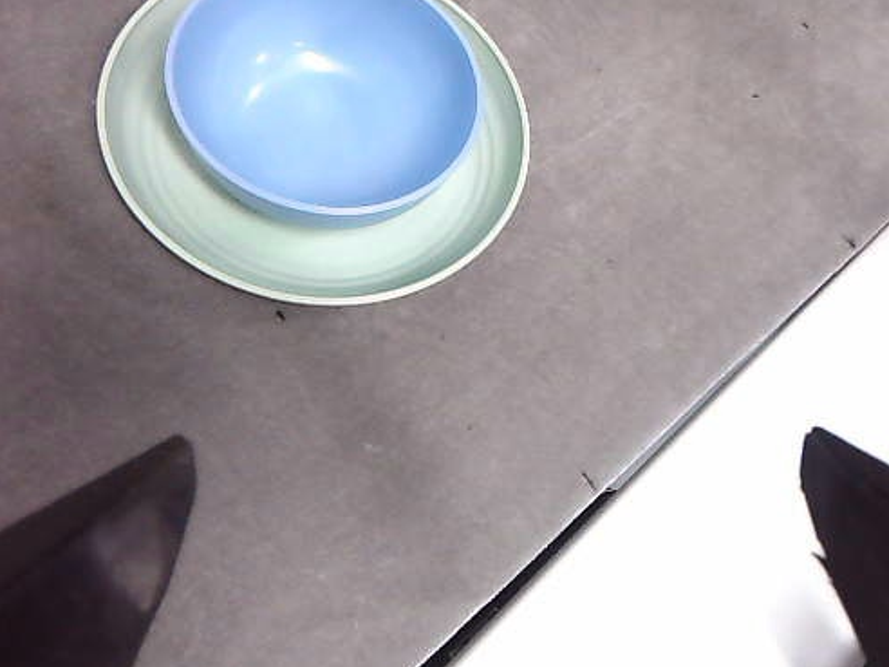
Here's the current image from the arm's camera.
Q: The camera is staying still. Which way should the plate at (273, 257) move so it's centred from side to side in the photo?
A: Right.
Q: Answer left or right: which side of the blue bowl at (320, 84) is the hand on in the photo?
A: Right.
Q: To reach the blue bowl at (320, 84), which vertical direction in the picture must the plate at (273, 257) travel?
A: Up.
